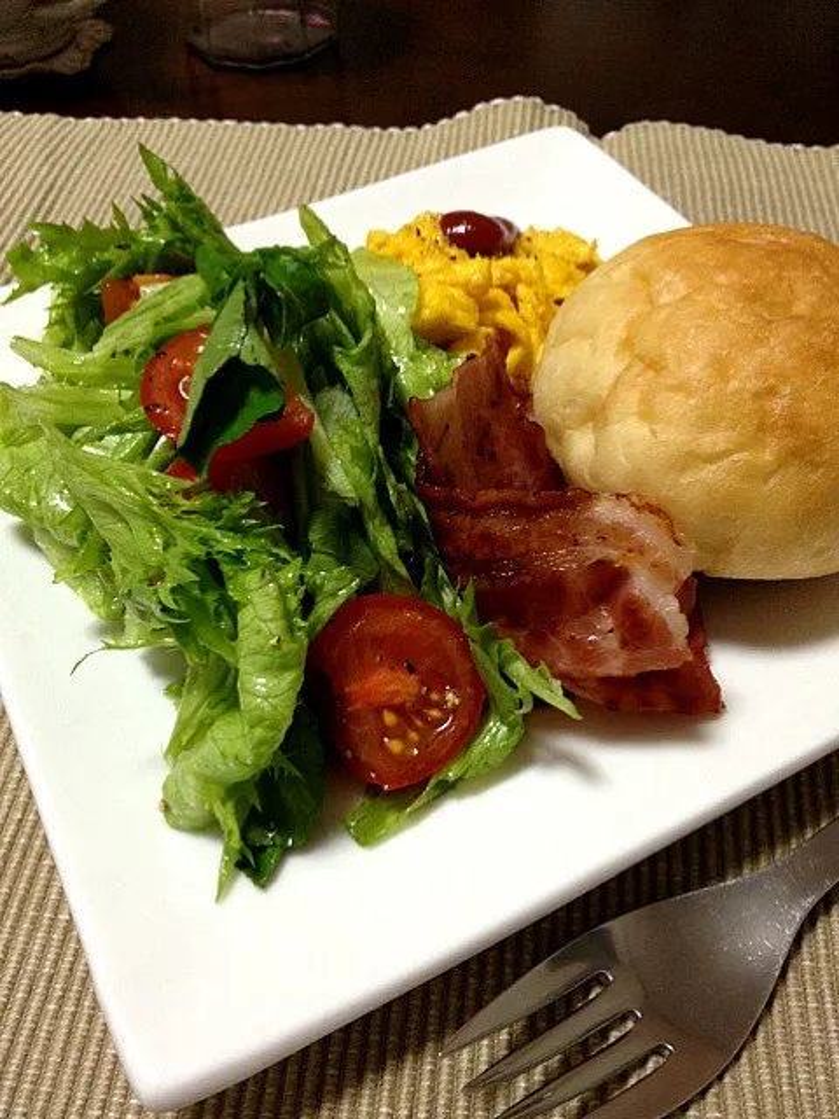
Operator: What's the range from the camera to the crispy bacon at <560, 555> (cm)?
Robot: 31.1 centimeters
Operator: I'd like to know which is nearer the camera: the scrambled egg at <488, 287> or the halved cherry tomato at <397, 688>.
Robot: the halved cherry tomato
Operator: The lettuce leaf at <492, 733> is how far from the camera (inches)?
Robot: 11.9 inches
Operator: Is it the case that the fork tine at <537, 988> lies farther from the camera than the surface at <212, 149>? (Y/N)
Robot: N
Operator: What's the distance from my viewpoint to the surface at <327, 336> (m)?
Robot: 0.342 meters
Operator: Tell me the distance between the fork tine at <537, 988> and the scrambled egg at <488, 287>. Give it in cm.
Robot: 18.1 centimeters
